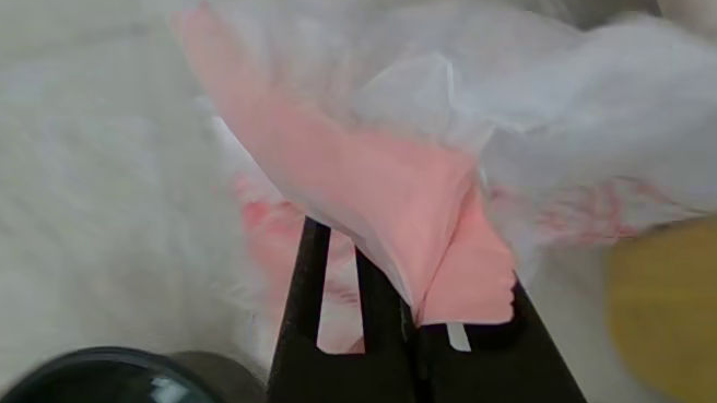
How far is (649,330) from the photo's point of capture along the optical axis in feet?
2.319

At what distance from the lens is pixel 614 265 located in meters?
0.733

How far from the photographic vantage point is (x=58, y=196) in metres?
0.841

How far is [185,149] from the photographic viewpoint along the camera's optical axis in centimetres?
83.9

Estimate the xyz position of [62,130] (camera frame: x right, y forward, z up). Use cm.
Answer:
(-36.8, 84.9, 8.8)

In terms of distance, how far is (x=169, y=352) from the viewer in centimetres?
82.2

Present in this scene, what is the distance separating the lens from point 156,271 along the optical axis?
2.721 ft

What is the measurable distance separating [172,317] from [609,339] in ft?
1.631

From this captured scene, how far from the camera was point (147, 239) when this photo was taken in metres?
0.831

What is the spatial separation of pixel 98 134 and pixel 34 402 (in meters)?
0.347

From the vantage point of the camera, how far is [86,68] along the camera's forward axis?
0.856 meters

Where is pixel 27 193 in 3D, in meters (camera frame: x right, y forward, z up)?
(-0.408, 0.843, 0.009)

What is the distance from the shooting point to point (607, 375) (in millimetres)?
799

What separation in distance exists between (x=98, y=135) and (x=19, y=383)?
0.368 metres

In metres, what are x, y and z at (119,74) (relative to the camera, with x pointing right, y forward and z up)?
(-0.299, 0.854, 0.158)
